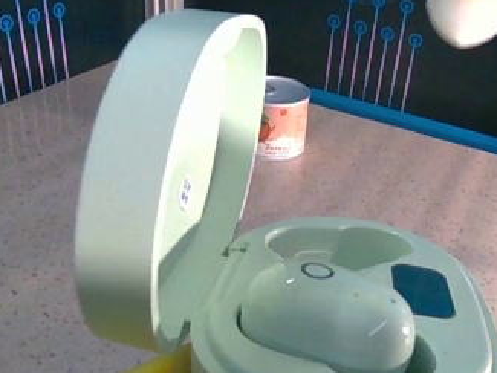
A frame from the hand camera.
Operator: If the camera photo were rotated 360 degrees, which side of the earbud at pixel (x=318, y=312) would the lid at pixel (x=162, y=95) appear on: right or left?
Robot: left
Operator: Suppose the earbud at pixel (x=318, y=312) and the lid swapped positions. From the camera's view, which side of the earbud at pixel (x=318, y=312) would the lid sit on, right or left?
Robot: right
